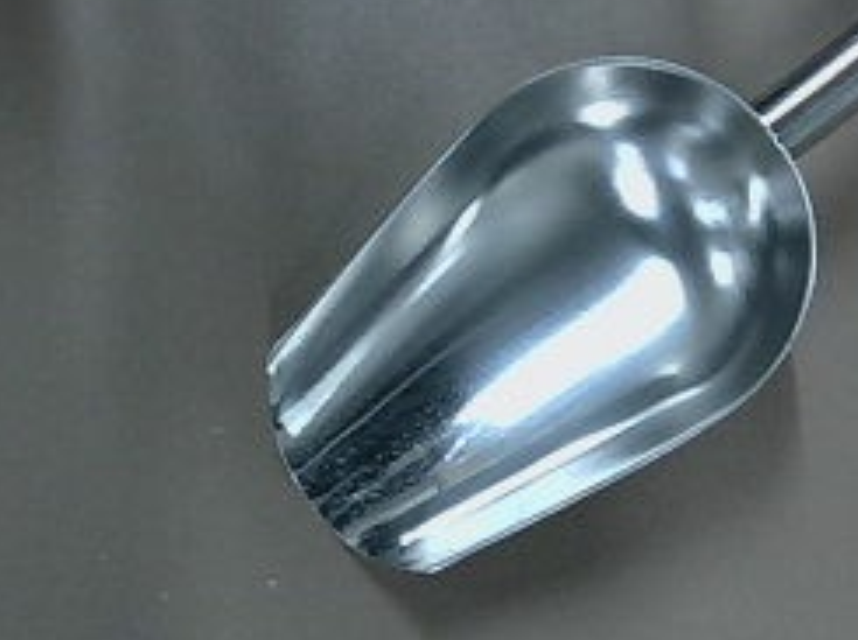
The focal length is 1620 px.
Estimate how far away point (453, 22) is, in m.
0.45
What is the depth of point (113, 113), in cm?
44.3
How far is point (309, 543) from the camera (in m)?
0.42
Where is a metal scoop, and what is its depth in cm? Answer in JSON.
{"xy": [548, 313], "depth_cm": 41.7}
